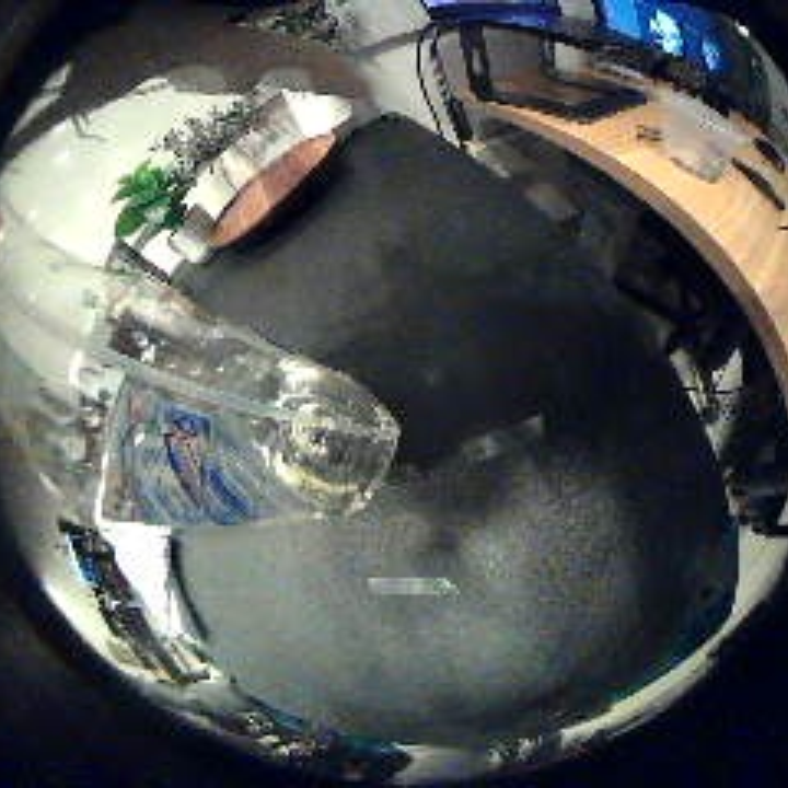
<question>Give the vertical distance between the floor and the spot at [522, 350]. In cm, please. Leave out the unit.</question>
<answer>0.0</answer>
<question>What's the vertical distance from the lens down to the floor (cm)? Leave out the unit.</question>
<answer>13.1</answer>
